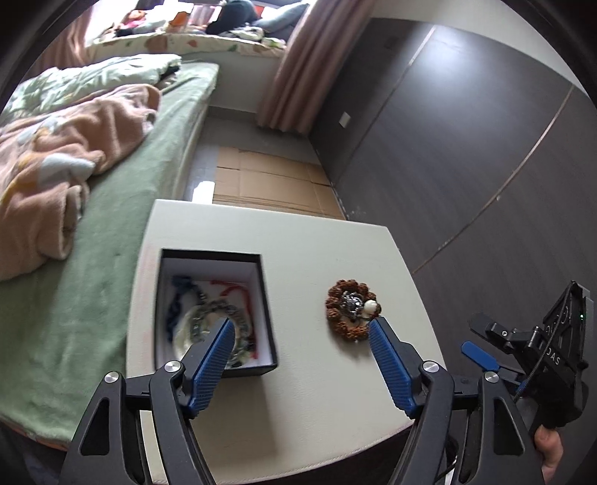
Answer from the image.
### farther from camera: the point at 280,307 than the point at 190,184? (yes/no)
no

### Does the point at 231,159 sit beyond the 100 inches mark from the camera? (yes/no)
no

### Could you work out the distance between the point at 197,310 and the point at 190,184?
about 36.6 inches

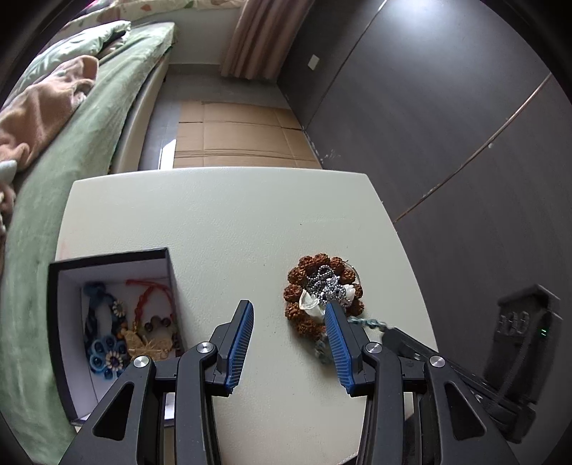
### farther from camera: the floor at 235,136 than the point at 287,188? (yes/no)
yes

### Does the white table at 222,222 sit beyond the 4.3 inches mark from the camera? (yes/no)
yes

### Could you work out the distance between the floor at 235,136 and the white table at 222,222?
about 35.2 inches

